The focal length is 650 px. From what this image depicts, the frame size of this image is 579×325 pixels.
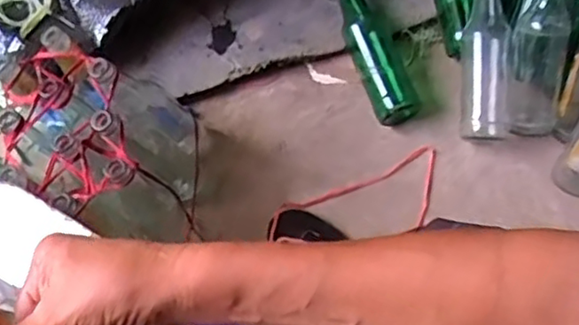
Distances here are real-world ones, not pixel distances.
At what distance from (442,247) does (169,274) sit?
0.147 m

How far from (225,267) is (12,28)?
0.739 meters

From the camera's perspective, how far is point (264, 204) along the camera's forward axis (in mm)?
936

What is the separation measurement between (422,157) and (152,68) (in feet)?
1.402

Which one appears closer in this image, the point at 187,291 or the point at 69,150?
the point at 187,291

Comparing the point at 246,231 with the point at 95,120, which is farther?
the point at 246,231

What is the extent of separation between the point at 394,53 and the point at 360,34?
6.1 centimetres

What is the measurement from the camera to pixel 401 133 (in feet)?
3.124

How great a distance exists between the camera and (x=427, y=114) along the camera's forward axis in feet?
3.124

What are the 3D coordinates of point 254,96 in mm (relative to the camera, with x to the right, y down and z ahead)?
(-53, -99, 997)

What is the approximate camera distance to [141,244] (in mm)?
366

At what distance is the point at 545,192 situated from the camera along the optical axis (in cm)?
91.2

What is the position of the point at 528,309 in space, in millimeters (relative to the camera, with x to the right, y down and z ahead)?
(121, 74, 322)

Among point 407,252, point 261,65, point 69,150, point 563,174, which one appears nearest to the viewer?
point 407,252

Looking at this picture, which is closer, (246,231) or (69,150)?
(69,150)

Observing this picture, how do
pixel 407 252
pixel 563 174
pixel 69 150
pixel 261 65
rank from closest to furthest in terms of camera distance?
pixel 407 252 → pixel 69 150 → pixel 563 174 → pixel 261 65

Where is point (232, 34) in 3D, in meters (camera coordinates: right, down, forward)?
(-0.087, -0.195, 1.003)

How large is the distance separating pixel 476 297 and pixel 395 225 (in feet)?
1.941

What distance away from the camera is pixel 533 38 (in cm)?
85.8

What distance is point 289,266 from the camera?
0.346 metres

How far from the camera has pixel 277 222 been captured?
0.880 meters

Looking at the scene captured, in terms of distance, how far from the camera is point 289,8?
1038 millimetres

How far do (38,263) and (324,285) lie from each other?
0.170 metres
